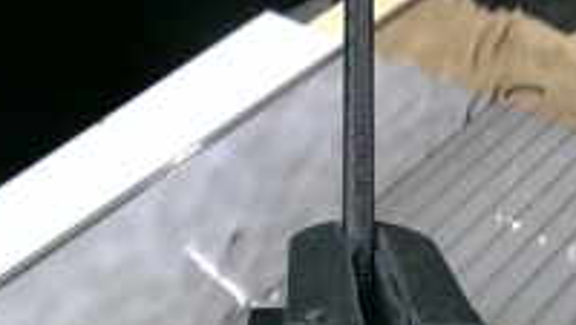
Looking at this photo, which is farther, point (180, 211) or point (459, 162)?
point (459, 162)

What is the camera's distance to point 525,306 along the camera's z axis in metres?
0.21

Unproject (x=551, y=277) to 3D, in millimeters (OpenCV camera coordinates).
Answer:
(92, 40, 213)

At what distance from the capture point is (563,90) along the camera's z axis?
27.8cm

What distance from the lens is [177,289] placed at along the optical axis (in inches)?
7.90

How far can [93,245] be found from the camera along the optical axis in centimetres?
17.2

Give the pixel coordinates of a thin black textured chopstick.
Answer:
(352, 56)

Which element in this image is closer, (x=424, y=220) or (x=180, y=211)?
(x=180, y=211)

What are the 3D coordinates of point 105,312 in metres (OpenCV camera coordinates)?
(-0.055, 0.045, 0.184)

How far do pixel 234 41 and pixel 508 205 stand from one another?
19.1cm

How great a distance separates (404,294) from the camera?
7.8 centimetres

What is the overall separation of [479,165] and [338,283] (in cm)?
19.2

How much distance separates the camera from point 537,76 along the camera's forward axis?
284 mm

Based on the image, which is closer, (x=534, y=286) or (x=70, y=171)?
(x=534, y=286)

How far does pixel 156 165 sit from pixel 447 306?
0.24 metres

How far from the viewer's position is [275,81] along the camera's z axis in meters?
0.33

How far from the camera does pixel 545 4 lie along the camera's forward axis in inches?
10.38

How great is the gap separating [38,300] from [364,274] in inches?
4.39
